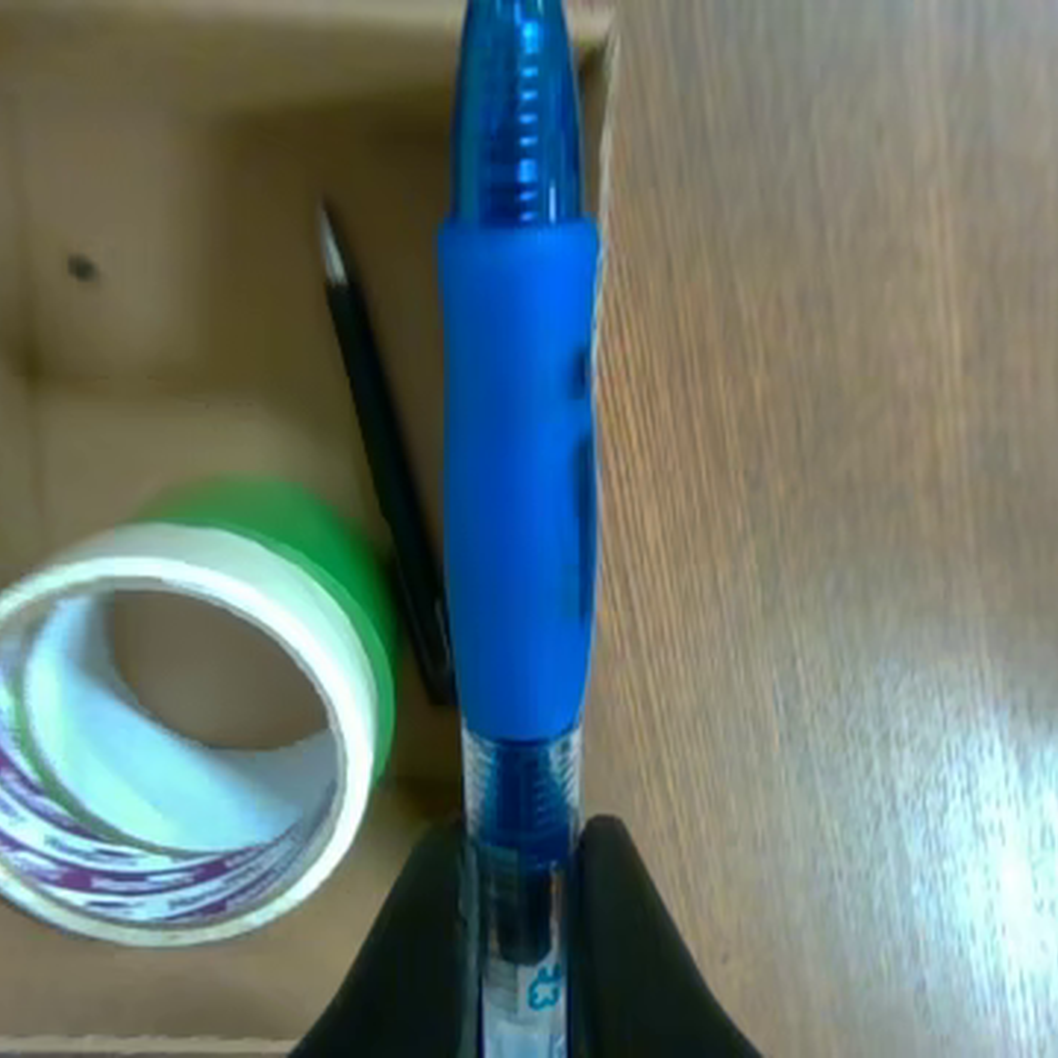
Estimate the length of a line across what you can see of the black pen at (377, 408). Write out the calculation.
True size ≈ 13.8 cm
Edges: (329, 208), (449, 705)
Size in the image = √((449 − 329)² + (705 − 208)²) = 511 px
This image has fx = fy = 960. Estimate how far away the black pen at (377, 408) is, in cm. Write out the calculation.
Distance = focal length × true size ÷ size in the image = 960 × 13.8 ÷ 511 = 25.9 cm
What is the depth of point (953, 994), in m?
0.324
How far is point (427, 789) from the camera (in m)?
0.284
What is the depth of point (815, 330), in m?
0.258
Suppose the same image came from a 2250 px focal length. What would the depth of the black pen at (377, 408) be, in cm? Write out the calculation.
Distance = focal length × true size ÷ size in the image = 2250 × 13.8 ÷ 511 = 60.8 cm
